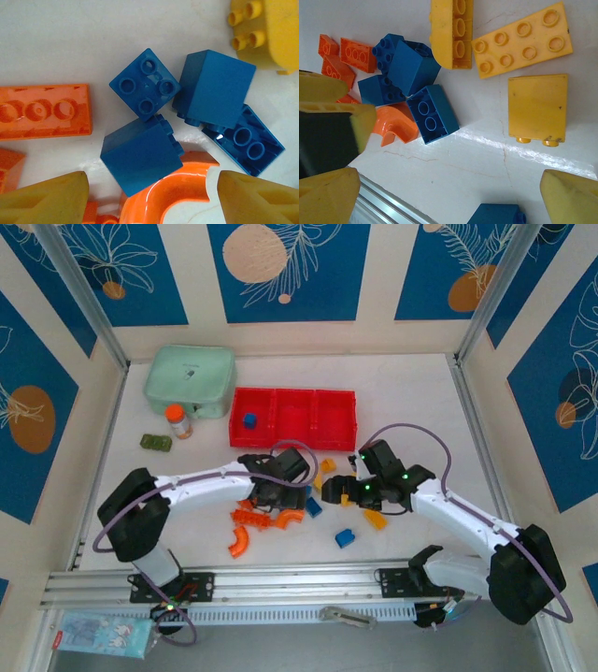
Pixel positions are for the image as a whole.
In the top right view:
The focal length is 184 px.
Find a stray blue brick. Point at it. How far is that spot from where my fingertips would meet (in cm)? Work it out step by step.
Where the fingertips would meet: pixel (450, 177), depth: about 9.4 cm
Stray blue brick: pixel (495, 216), depth: about 15.4 cm
Forward = object depth - fingertip depth = 15.4 - 9.4 = 6.0 cm
Right of the fingertips: about 3.9 cm
Down from the fingertips: about 5.5 cm
Straight-line distance = sqrt(forward^2 + right^2 + down^2) = sqrt(6.0^2 + 3.9^2 + 5.5^2) = 9.0 cm
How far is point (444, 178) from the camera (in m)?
0.203
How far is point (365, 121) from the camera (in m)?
0.142
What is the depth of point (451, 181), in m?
0.198
